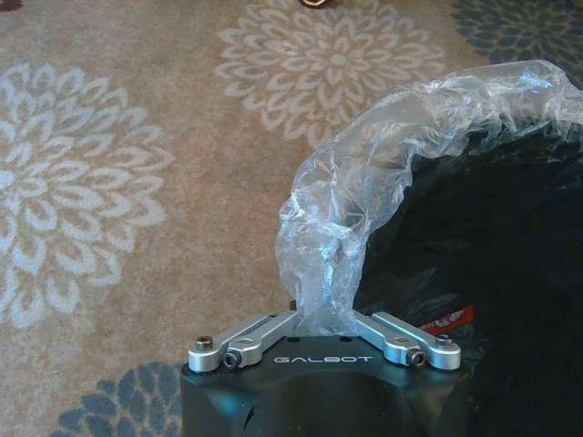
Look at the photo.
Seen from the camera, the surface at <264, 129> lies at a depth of 591 millimetres.
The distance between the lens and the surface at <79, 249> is 469 millimetres.
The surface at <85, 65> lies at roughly 610 millimetres from the camera.
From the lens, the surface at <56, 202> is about 495 millimetres away.
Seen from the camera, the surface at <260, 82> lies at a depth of 637 millimetres.
